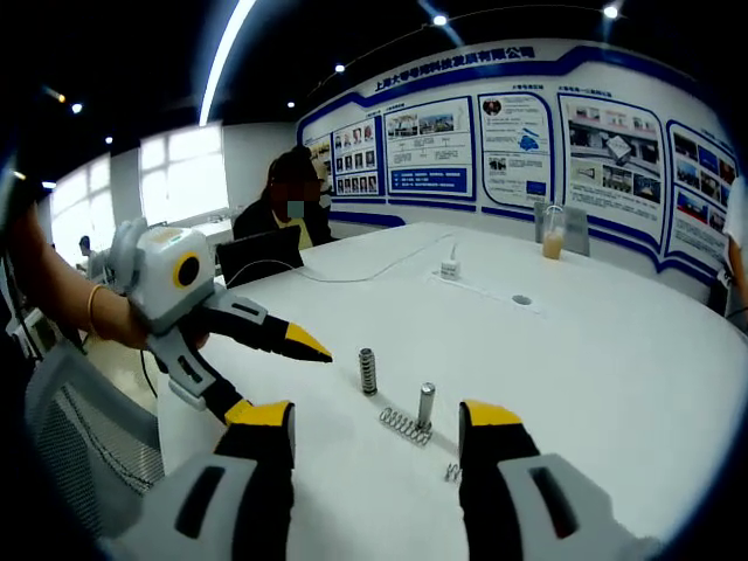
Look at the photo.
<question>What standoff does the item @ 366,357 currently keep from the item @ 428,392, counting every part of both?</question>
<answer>2.4 in</answer>
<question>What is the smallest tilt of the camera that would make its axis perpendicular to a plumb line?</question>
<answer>22°</answer>
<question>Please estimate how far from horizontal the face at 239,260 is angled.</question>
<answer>71°</answer>
